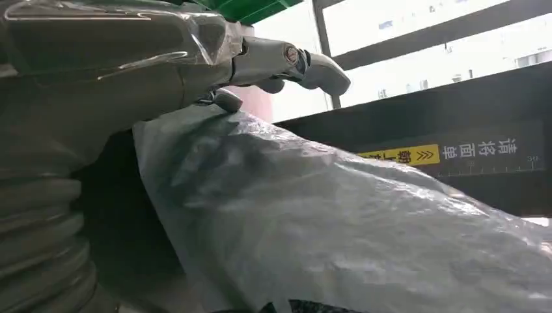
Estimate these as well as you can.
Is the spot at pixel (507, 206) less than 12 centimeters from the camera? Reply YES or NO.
NO
